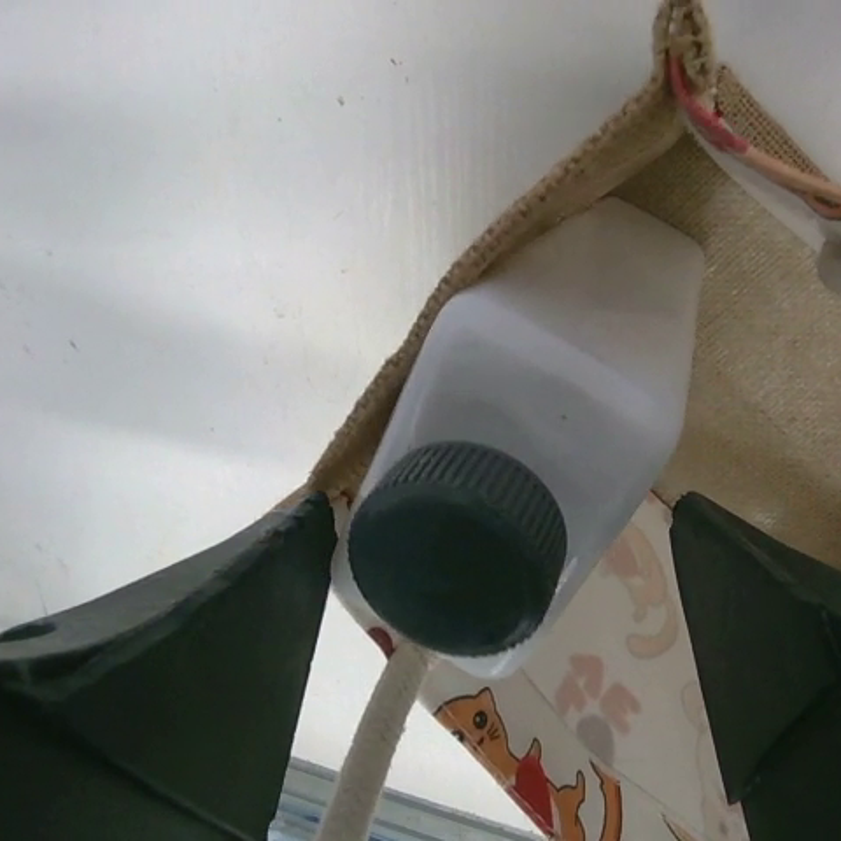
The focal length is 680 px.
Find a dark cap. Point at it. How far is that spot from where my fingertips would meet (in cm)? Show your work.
Where the fingertips would meet: pixel (504, 506), depth ~ 14.9 cm
Dark cap: pixel (458, 549), depth ~ 10.9 cm
Forward = object depth - fingertip depth = 10.9 - 14.9 = -4.0 cm
Right of the fingertips ~ -0.7 cm
Down from the fingertips ~ 0.2 cm
Distance = sqrt(forward**2 + right**2 + down**2) = sqrt((-4.0)**2 + (-0.7)**2 + 0.2**2) = 4.1 cm
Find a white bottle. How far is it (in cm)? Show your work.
Location: (552, 375)
Edges: (407, 379), (650, 483)
Size in pixels = sqrt((650 - 407)**2 + (483 - 379)**2) = 264 px
Actual size ~ 4.6 cm
Distance = focal length * actual size / size in pixels = 680 * 4.6 / 264 = 11.8 cm
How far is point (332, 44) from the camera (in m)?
0.259
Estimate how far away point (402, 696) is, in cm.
15.6
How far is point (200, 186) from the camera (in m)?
0.300
